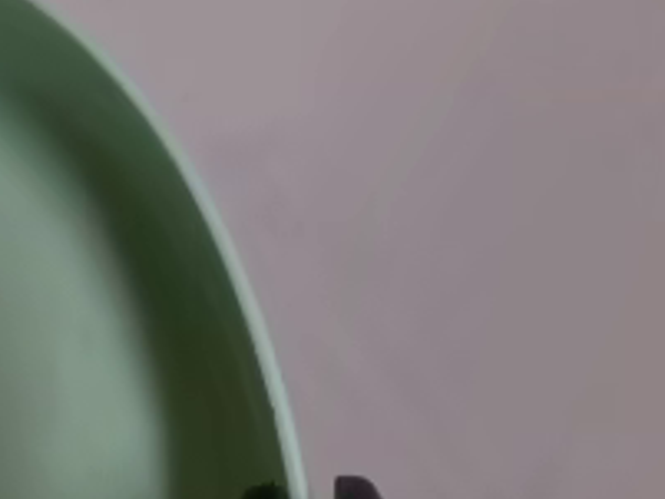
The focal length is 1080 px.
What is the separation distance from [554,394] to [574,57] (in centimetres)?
15.0

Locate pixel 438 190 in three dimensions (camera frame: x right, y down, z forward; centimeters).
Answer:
(4.7, -2.7, 48.2)

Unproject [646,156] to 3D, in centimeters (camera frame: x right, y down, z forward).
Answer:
(13.6, -4.1, 46.9)

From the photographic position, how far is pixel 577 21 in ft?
1.527

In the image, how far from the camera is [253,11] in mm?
483

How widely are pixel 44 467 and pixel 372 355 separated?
0.378 m

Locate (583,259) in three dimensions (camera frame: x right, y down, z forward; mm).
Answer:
(110, 4, 478)

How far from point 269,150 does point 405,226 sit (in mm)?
71

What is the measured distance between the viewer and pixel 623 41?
1.524 feet

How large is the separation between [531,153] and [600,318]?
7.9cm

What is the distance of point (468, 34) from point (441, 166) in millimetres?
60

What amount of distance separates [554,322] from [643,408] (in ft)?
0.179

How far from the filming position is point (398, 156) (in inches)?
19.01

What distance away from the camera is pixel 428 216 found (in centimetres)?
48.5

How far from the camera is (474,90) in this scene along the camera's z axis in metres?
0.474

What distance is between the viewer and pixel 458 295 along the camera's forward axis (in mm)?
489

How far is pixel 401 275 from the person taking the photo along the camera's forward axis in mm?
492

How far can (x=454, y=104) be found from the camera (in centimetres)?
47.5
